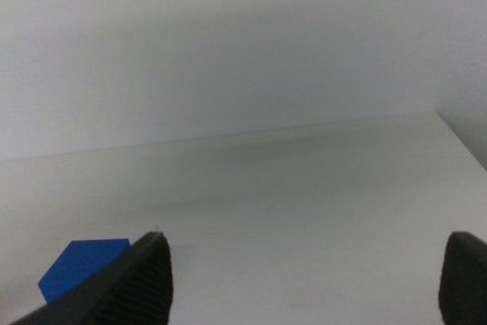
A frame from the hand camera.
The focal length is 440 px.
The z-distance from the camera to the blue cube is 35.2 cm.
In the photo, the blue cube is found to the left of the gripper.
